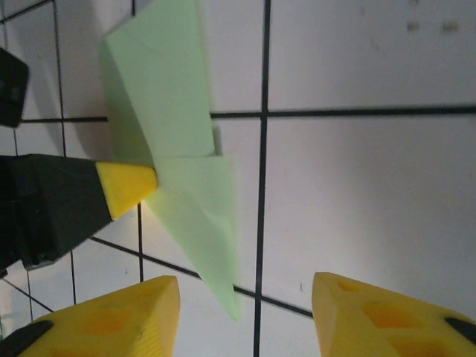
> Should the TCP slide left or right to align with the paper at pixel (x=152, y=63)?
My answer: left.
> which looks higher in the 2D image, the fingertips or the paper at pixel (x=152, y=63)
The paper at pixel (x=152, y=63) is higher in the 2D image.
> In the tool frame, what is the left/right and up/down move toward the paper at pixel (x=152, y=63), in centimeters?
It's 5.7 cm left and 5.6 cm up in the gripper's frame.
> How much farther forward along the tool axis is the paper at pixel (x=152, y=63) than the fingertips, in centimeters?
Looks like 13.5 cm.
